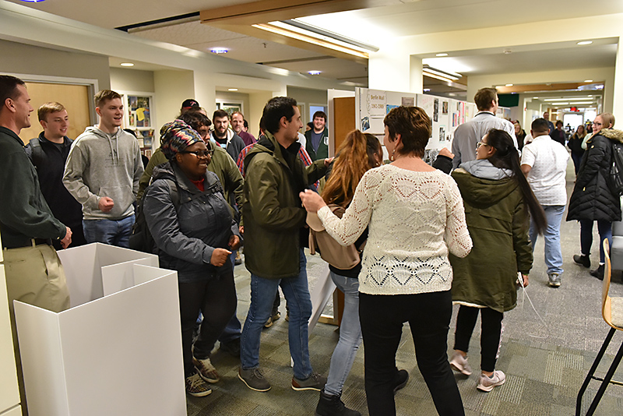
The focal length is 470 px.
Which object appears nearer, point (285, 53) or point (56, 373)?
point (56, 373)

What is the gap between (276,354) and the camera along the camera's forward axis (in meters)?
3.05

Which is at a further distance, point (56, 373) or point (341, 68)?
point (341, 68)

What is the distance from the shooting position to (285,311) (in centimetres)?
377

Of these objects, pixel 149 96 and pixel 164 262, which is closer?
pixel 164 262

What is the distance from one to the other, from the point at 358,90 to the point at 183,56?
17.9 ft

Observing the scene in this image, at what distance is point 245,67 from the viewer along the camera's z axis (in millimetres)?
9617

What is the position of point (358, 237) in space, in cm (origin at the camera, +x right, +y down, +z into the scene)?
(20, 12, 197)

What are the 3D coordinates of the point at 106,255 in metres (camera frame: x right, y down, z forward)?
(-1.06, 0.25, 2.45)

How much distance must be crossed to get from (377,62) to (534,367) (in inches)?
216

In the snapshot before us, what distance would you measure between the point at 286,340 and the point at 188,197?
1401 millimetres

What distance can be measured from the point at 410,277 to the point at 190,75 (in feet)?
24.2

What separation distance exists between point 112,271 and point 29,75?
15.7 ft

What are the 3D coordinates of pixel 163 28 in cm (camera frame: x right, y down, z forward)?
(-171, -206, 545)

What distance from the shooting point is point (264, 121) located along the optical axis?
94.3 inches

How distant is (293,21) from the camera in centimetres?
537

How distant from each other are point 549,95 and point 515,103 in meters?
3.60

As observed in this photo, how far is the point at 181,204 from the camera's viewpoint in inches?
91.0

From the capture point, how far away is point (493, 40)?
6.46 meters

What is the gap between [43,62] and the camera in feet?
19.3

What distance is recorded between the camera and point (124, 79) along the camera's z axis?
798 centimetres

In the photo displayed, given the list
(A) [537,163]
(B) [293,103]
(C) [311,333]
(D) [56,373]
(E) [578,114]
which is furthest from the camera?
(E) [578,114]

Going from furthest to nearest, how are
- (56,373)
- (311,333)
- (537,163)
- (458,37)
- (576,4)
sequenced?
(458,37) → (576,4) → (537,163) → (311,333) → (56,373)
